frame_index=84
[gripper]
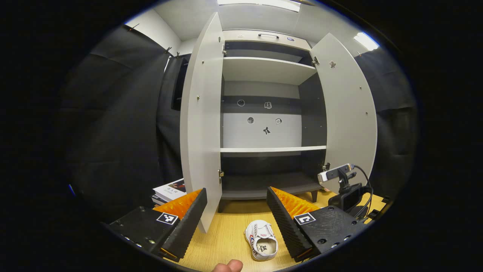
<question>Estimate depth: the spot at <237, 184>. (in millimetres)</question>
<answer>I'd say 500 mm.</answer>
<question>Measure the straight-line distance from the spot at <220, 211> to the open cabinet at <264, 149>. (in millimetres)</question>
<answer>It's about 363 mm.</answer>
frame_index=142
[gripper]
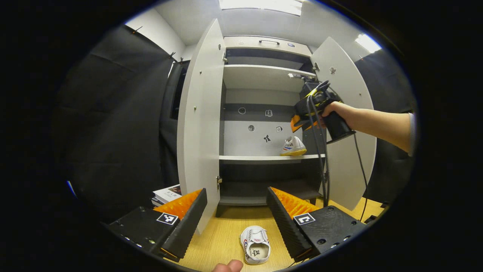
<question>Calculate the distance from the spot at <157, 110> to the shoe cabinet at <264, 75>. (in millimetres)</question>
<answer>Best guess: 785 mm.</answer>
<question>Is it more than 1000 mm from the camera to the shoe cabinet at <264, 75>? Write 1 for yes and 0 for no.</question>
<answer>0</answer>
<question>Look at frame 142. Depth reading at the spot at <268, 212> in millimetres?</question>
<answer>Maybe 462 mm.</answer>
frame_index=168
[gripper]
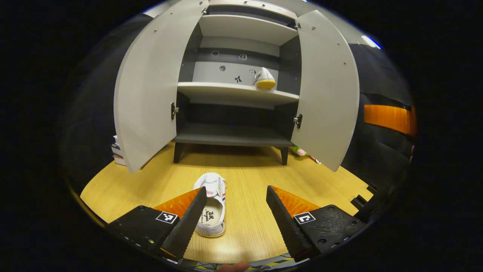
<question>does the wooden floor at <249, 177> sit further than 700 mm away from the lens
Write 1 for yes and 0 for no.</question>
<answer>0</answer>
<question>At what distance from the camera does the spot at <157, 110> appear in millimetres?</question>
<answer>It's roughly 239 mm from the lens.</answer>
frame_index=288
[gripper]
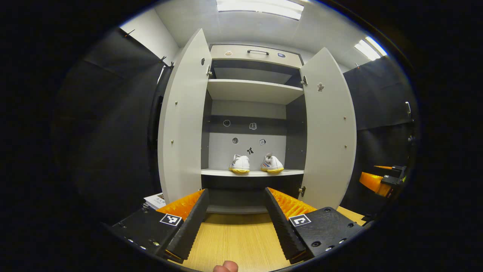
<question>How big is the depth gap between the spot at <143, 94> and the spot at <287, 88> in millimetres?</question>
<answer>It's 173 mm deeper.</answer>
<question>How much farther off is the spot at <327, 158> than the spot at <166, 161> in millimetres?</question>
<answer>91 mm farther.</answer>
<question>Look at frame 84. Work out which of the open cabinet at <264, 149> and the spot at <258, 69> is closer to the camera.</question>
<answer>The open cabinet at <264, 149>.</answer>
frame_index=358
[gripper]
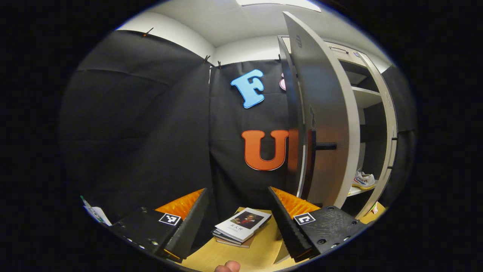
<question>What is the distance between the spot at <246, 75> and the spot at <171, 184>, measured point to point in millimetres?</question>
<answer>Roughly 1022 mm.</answer>
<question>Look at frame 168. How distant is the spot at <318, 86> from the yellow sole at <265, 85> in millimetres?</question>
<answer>Just about 175 mm.</answer>
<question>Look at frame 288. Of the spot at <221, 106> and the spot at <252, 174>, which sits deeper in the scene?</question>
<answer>The spot at <221, 106> sits farther back.</answer>
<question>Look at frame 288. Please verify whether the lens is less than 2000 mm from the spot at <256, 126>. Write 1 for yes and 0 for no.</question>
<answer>1</answer>
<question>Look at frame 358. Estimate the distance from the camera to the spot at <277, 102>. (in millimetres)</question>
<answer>The spot at <277, 102> sits about 792 mm away.</answer>
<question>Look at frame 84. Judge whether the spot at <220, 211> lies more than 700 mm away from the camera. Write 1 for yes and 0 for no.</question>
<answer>0</answer>
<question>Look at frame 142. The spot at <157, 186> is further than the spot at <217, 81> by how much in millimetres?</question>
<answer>My estimate is 276 mm.</answer>
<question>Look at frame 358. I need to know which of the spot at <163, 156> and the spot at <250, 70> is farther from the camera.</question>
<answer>My answer is the spot at <250, 70>.</answer>
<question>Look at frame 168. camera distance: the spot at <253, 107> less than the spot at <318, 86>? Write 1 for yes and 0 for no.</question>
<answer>0</answer>
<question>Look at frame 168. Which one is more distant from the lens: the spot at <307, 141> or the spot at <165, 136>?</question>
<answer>Farther: the spot at <307, 141></answer>
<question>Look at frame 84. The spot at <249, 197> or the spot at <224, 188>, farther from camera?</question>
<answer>It would be the spot at <224, 188>.</answer>
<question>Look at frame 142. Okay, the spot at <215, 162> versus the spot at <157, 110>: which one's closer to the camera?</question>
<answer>The spot at <215, 162> is closer.</answer>
